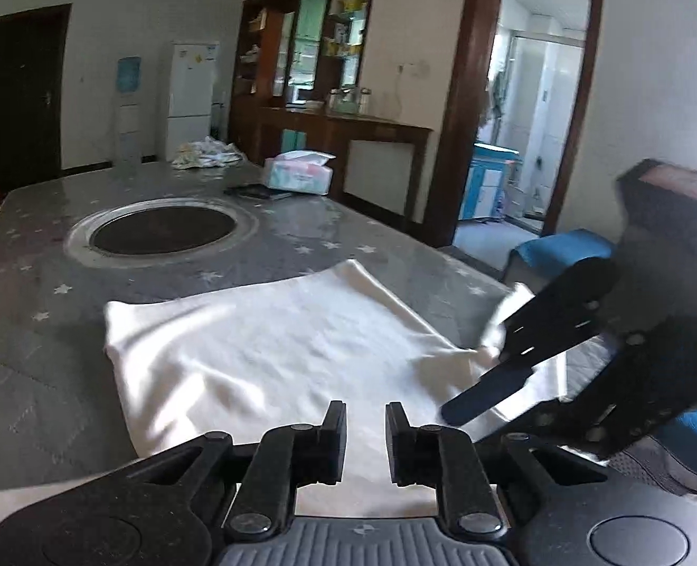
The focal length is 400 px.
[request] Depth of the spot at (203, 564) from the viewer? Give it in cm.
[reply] Approximately 4.4 cm.
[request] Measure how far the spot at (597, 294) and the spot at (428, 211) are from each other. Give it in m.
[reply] Approximately 2.355 m.
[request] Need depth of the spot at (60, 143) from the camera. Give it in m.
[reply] Approximately 3.220 m.
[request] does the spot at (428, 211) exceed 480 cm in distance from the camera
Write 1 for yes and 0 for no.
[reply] 0
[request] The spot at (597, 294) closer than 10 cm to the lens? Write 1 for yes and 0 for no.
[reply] 0
